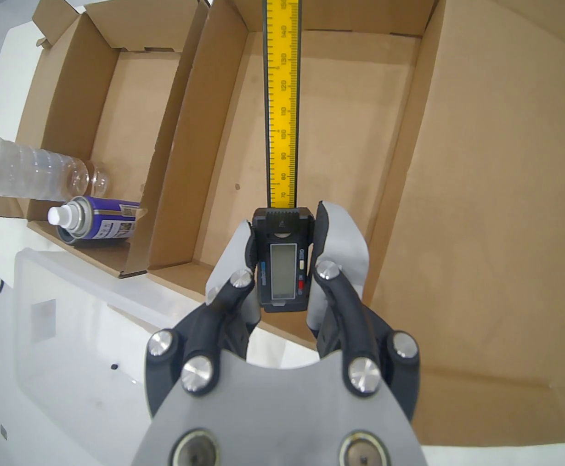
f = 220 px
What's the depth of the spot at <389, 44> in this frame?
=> 21.2 cm.
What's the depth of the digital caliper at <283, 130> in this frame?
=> 10.4 cm.
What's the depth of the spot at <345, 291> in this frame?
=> 7.9 cm.
